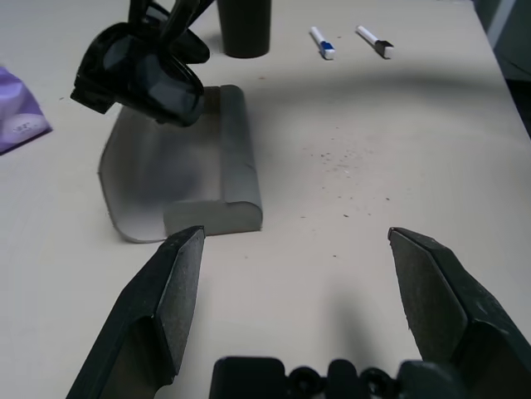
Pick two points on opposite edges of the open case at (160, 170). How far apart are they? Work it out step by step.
Real span ≈ 9.4 cm
Edge pixels: (100, 180), (253, 155)
Span in the image = √((253 - 100)² + (180 - 155)²) = 155 px
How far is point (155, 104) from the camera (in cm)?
14.8
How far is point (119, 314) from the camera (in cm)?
7.4
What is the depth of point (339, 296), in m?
0.161
